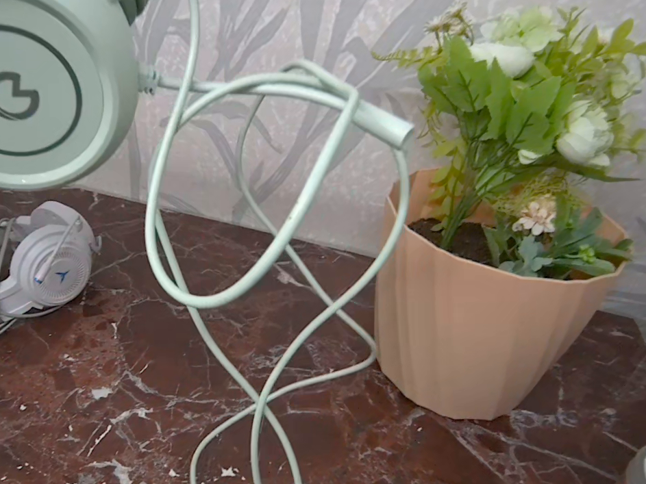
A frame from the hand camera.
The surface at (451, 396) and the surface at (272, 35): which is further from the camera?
surface at (272, 35)
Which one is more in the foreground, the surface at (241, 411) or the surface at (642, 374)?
surface at (241, 411)
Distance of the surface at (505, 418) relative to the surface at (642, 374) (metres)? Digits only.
0.194
